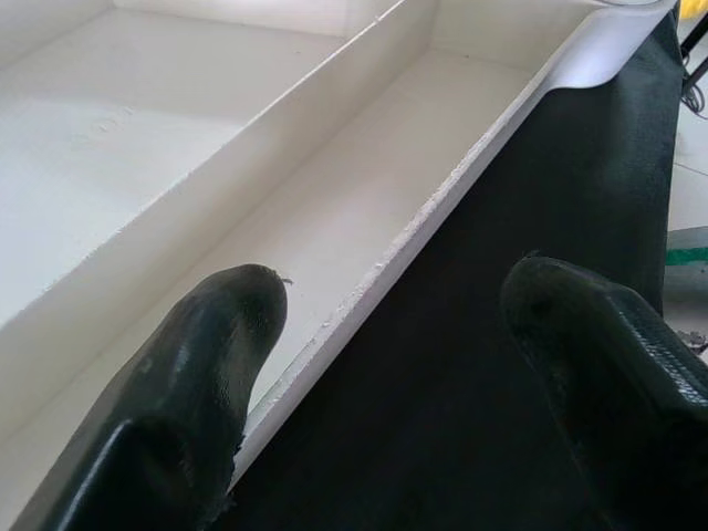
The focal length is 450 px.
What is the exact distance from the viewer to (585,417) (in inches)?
2.84

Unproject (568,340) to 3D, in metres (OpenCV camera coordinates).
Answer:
(0.035, 0.013, 0.076)

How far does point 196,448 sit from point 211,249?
12.8 centimetres

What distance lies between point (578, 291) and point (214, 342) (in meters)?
0.059

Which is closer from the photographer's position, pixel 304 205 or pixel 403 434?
pixel 403 434

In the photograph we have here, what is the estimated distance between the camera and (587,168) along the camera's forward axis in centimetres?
21.9

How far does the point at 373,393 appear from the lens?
149mm

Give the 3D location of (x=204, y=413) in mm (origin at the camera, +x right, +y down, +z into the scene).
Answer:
(-21, 20, 62)

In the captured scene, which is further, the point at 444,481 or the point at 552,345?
the point at 444,481

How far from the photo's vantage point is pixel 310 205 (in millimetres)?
198

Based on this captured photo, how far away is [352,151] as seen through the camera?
0.713 feet

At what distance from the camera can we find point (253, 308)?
83 mm

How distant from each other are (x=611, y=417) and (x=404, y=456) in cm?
8.7

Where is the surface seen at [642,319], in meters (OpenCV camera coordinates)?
(0.042, 0.008, 0.067)

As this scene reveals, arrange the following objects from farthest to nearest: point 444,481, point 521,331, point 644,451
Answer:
point 444,481 → point 521,331 → point 644,451

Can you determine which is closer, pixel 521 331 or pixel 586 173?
pixel 521 331

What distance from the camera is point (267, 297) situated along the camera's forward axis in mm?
89

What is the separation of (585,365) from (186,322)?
0.205 feet

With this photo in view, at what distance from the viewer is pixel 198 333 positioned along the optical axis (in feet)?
0.220

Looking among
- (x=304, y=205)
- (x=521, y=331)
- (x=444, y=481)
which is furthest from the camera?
(x=304, y=205)

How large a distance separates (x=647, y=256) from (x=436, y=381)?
11.2 centimetres

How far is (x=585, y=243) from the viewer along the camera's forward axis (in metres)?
0.193
